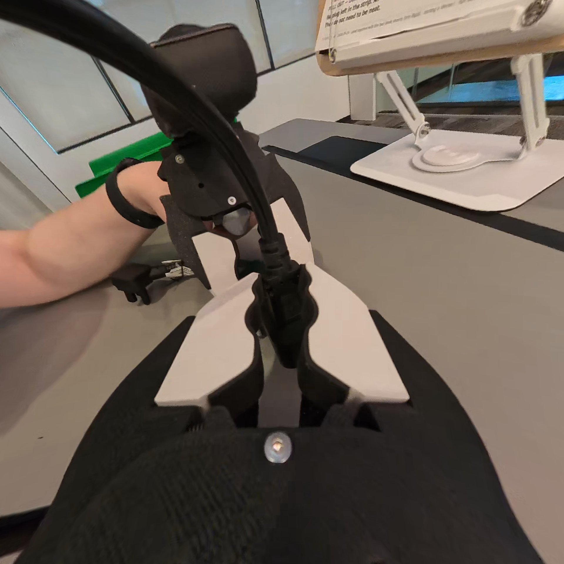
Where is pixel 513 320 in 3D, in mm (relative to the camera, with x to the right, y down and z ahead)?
(153, 26, 157)

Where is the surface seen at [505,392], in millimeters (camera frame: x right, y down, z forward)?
(125, 62, 132)

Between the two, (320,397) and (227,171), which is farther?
(227,171)

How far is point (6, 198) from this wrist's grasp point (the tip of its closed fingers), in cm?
297.1

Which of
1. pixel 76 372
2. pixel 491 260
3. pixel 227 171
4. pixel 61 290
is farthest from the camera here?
pixel 61 290

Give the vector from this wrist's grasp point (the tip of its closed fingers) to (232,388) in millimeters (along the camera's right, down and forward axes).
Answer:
(-13, 37, -78)

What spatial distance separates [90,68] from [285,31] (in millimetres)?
1871

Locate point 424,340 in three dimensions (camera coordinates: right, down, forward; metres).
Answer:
(0.099, 0.040, 0.164)

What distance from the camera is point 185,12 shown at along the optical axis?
2059mm

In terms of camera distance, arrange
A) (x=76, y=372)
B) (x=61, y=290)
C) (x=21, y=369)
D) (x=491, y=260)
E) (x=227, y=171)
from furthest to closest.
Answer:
(x=61, y=290), (x=21, y=369), (x=76, y=372), (x=491, y=260), (x=227, y=171)

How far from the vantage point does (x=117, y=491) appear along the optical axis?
0.044 meters

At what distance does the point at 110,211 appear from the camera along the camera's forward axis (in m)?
0.253

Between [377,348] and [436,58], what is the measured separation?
0.265 meters

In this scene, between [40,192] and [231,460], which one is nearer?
[231,460]

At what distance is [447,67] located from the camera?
328.8 centimetres

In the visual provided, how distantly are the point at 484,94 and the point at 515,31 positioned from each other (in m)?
3.407

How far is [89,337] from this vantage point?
0.860ft

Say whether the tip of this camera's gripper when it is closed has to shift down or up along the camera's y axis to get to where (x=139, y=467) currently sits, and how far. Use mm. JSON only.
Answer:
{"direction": "down", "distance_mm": 43}

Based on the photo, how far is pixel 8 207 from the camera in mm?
1965

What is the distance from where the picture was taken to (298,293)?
13.7 centimetres

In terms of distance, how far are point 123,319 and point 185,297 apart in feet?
0.248

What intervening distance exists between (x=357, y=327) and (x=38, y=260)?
37.1 centimetres

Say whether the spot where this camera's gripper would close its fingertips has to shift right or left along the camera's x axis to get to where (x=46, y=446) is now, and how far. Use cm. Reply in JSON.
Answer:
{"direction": "left", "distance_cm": 18.2}

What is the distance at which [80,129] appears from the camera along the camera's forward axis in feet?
7.004

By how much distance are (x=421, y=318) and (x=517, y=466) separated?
0.088m

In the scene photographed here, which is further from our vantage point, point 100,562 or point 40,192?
point 40,192

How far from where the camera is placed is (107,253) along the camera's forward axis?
0.286 metres
